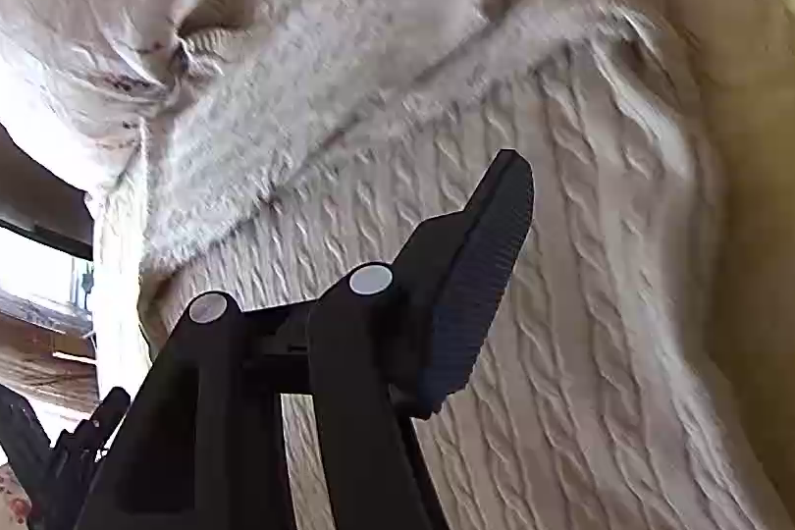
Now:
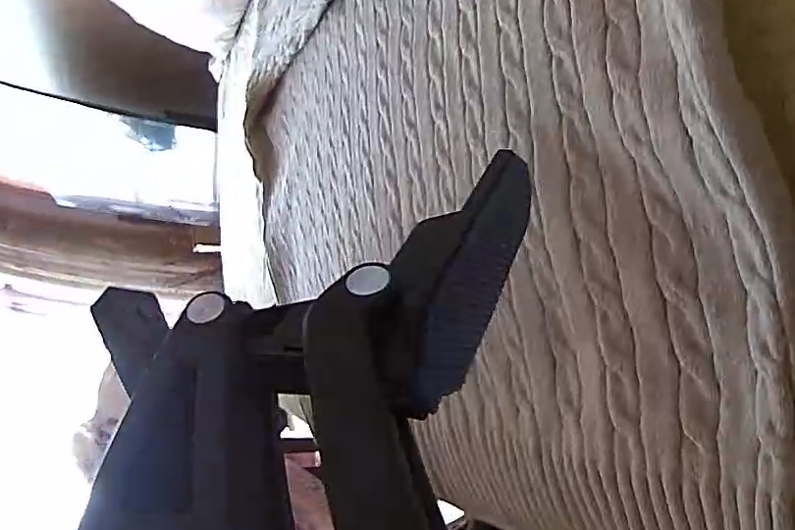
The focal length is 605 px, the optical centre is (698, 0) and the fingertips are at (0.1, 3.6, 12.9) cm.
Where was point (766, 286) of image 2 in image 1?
out of view
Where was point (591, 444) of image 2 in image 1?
out of view
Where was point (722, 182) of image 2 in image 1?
[737, 527]
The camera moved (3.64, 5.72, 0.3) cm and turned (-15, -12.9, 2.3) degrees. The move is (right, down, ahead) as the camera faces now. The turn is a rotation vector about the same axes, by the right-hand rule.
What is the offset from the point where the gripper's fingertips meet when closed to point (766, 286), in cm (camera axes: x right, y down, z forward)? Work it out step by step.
Match in image 1: out of view, so can't triangulate
Depth ≈ 11.3 cm
Right of the camera ≈ 1.4 cm
Down from the camera ≈ 5.8 cm
Offset = (right, down, depth) - fingertips = (1.4, 5.8, 11.3) - (0.1, 3.6, 12.9) = (1.3, 2.2, -1.6) cm
Is that point where the fingertips would close? maybe
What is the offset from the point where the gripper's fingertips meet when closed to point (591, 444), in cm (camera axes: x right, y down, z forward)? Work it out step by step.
Match in image 1: out of view, so can't triangulate
Depth ≈ 13.4 cm
Right of the camera ≈ -3.0 cm
Down from the camera ≈ 12.5 cm
Offset = (right, down, depth) - fingertips = (-3.0, 12.5, 13.4) - (0.1, 3.6, 12.9) = (-3.1, 8.9, 0.5) cm
Is that point where the fingertips would close? no
